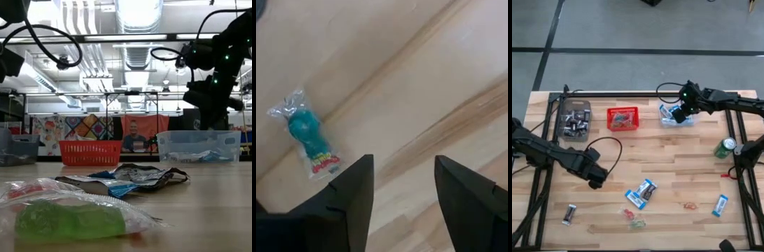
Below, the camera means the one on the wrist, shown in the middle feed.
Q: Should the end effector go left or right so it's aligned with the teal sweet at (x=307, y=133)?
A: left
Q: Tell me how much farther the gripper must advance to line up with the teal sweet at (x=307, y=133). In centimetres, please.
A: 7.5
